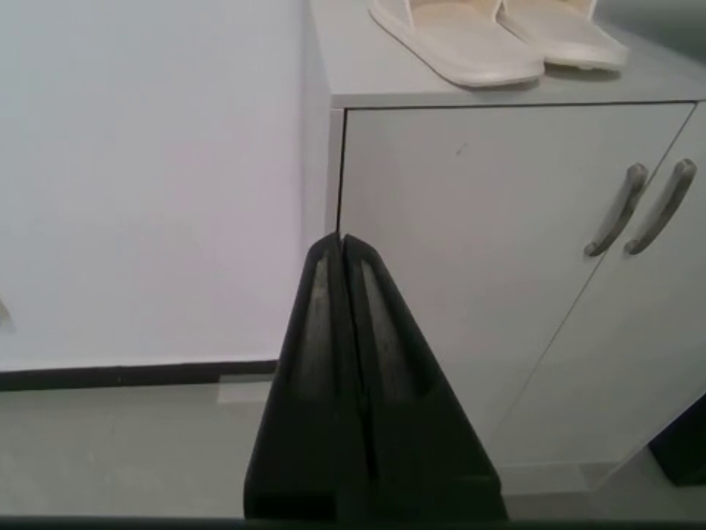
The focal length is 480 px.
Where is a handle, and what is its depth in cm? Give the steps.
Position in the image: (684, 170)
Opposite edges: (634, 254), (692, 162)
Size in the image = √((692 - 634)² + (254 - 162)²) = 109 px
True size ≈ 6.3 cm
Distance = focal length · true size / size in the image = 480 · 6.3 / 109 = 27.7 cm
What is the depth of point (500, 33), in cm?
24.4
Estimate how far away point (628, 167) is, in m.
0.260
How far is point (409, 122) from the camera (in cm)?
22.9
